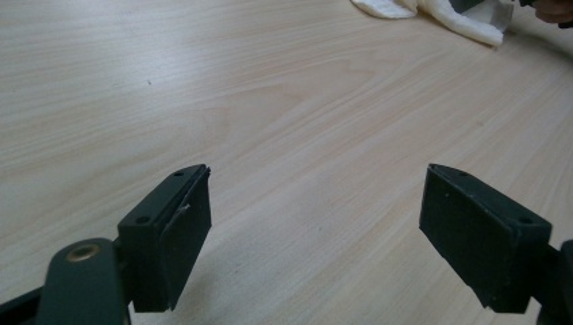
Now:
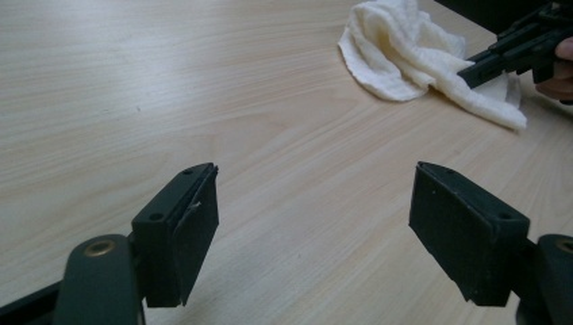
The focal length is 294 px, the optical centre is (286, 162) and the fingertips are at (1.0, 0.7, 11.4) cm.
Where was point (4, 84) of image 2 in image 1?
[13, 59]
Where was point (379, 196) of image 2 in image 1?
[400, 168]
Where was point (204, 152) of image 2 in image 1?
[218, 125]
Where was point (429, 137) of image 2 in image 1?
[450, 108]
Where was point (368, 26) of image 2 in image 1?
out of view
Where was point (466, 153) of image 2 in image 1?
[490, 124]
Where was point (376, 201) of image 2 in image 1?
[397, 173]
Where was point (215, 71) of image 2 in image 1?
[226, 42]
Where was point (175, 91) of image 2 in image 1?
[185, 64]
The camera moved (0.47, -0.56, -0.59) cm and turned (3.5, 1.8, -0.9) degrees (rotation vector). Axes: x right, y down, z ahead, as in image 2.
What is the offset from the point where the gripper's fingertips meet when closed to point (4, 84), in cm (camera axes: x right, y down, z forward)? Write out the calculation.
Same point in image 1: (13, 59)
Lens distortion: small
Without the rotation = (13, 59) rotated by (-3.5, -1.8, 0.9) degrees = (3, 72)
Disparity in y = 72 - 84 = -12 px
Pixels from centre = 72 - 162 = -90 px
Depth = (focal length · move down - pixels from centre · move ahead) / disparity = (294 · (-0.56) - (-90) · (-0.59)) / (-12) = (-164.64 - 53.1) / (-12) = -217.74 / (-12) = 18.1 cm
Right of the camera ≈ -17.5 cm
Down from the camera ≈ -4.9 cm
Offset = (right, down, depth) - fingertips = (-17.5, -4.9, 18.1) - (1.0, 0.7, 11.4) = (-18.5, -5.6, 6.7) cm
Between the fingers? no
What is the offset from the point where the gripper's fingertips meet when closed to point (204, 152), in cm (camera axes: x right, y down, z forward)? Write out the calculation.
Same point in image 1: (218, 125)
Lens distortion: small
Without the rotation = (218, 125) rotated by (-3.5, -1.8, 0.9) degrees = (209, 142)
Disparity in y = 142 - 152 = -10 px
Pixels from centre = 142 - 162 = -20 px
Depth = (focal length · move down - pixels from centre · move ahead) / disparity = (294 · (-0.56) - (-20) · (-0.59)) / (-10) = (-164.64 - 11.8) / (-10) = -176.44 / (-10) = 17.6 cm
Right of the camera = (x - centre x) · depth / focal length = (204 - 286) · 17.6 / 294 = -4.9 cm
Down from the camera = (y - centre y) · depth / focal length = (152 - 162) · 17.6 / 294 = -0.6 cm
Offset = (right, down, depth) - fingertips = (-4.9, -0.6, 17.6) - (1.0, 0.7, 11.4) = (-5.9, -1.3, 6.2) cm
Between the fingers? no
